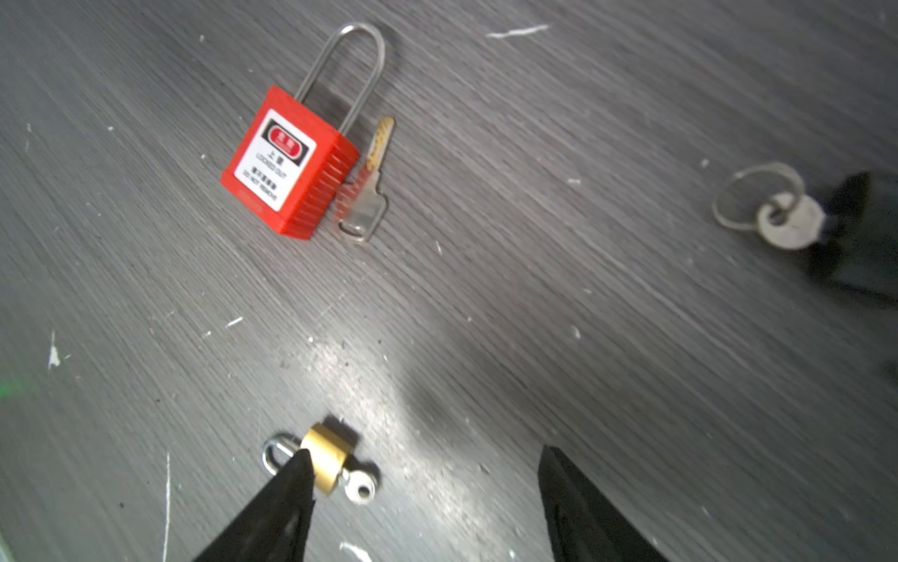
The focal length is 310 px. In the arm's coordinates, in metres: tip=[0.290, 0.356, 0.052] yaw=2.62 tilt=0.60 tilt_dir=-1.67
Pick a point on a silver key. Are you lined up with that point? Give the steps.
Silver key: at (796, 232)
Where the gripper would land if it went straight down: (448, 422)
Gap right in the image ≈ 0.114 m
Gap up in the image ≈ 0.067 m
Image right, in the arm's axes = (cos(yaw), sin(yaw)) = (cos(2.62), sin(2.62)) = (-0.867, 0.498)
Image up, in the arm's axes = (-sin(yaw), cos(yaw)) = (-0.498, -0.867)
Move = gap right × image right + gap up × image up = 0.114 × (-0.867, 0.498) + 0.067 × (-0.498, -0.867) = (-0.132, -0.001) m
New position = tip + move = (0.290, 0.356) + (-0.132, -0.001) = (0.158, 0.355) m
Distance to move = √((-0.132)² + (-0.001)²) = 0.132 m
Lined up (within 0.02 m)? 0.132 ≥ 0.02, so no
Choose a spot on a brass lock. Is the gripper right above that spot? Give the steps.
Brass lock: at (325, 446)
Where the gripper would land if it went straight down: (448, 422)
Gap right in the image ≈ -0.051 m
Gap up in the image ≈ -0.011 m
Image right, in the arm's axes = (cos(yaw), sin(yaw)) = (cos(2.62), sin(2.62)) = (-0.867, 0.498)
Image up, in the arm's axes = (-sin(yaw), cos(yaw)) = (-0.498, -0.867)
Move = gap right × image right + gap up × image up = -0.051 × (-0.867, 0.498) + (-0.011) × (-0.498, -0.867) = (0.050, -0.016) m
New position = tip + move = (0.290, 0.356) + (0.050, -0.016) = (0.340, 0.340) m
Distance to move = √(0.050² + (-0.016)²) = 0.052 m
Lined up (within 0.02 m)? 0.052 ≥ 0.02, so no
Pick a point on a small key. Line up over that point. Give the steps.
Small key: at (360, 200)
Where the gripper would land if it went straight down: (448, 422)
Gap right in the image ≈ -0.038 m
Gap up in the image ≈ 0.088 m
Image right, in the arm's axes = (cos(yaw), sin(yaw)) = (cos(2.62), sin(2.62)) = (-0.867, 0.498)
Image up, in the arm's axes = (-sin(yaw), cos(yaw)) = (-0.498, -0.867)
Move = gap right × image right + gap up × image up = -0.038 × (-0.867, 0.498) + 0.088 × (-0.498, -0.867) = (-0.011, -0.095) m
New position = tip + move = (0.290, 0.356) + (-0.011, -0.095) = (0.279, 0.261) m
Distance to move = √((-0.011)² + (-0.095)²) = 0.096 m
Lined up already (within 0.02 m)? 0.096 ≥ 0.02, so no
